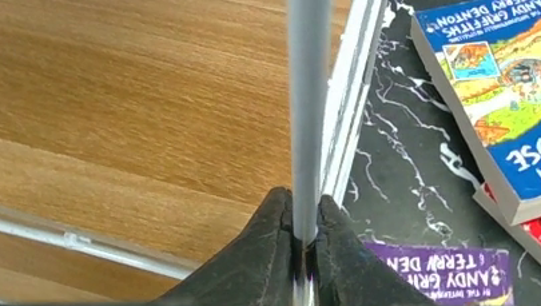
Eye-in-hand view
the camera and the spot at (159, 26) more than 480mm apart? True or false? false
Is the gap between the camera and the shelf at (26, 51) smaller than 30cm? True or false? true
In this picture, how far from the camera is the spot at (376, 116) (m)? around 0.48m
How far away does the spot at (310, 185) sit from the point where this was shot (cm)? around 11cm
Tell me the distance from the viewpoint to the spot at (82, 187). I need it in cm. around 18cm
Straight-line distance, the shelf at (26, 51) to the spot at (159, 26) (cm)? around 5cm
